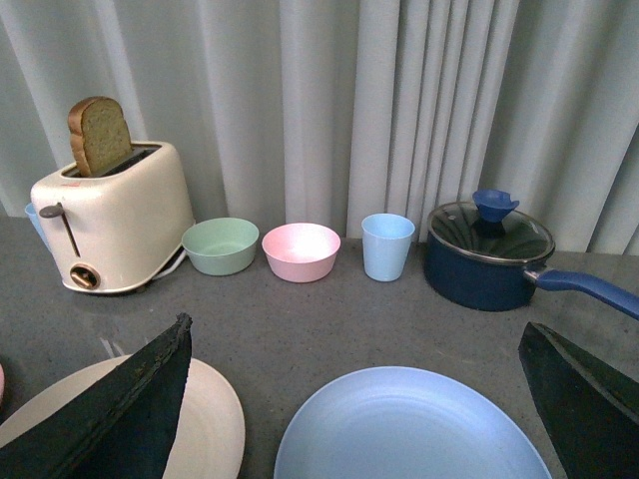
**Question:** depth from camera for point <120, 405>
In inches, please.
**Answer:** 2.7

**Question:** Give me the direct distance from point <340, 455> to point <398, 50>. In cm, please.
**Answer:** 48.7

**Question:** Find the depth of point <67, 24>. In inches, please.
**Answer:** 23.0

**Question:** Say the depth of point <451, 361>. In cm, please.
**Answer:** 45.2

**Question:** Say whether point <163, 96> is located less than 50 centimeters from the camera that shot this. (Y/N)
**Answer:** N

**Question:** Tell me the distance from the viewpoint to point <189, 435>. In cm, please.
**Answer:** 35.8

